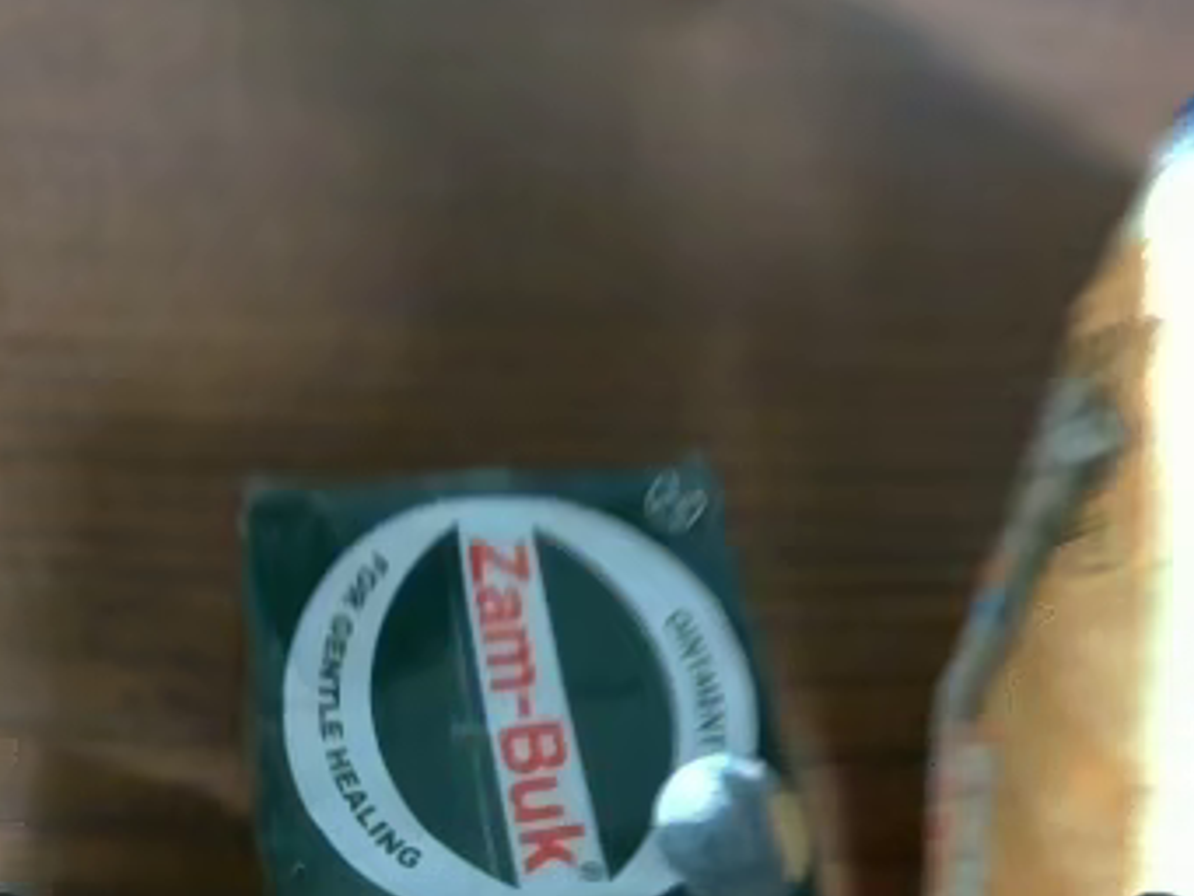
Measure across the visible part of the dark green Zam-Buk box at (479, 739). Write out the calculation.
Real size ≈ 5.8 cm
Opposite edges: (262, 759), (771, 713)
Size in the image = √((771 − 262)² + (759 − 713)²) = 511 px
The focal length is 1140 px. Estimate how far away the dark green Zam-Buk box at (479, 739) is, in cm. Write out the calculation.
Distance from the camera = focal length × real size ÷ size in the image = 1140 × 5.8 ÷ 511 = 12.9 cm
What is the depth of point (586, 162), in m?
0.183
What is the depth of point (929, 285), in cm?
19.0
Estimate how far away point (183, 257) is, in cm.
17.0
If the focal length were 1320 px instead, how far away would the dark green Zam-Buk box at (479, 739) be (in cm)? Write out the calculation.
Distance from the camera = focal length × real size ÷ size in the image = 1320 × 5.8 ÷ 511 = 15.0 cm
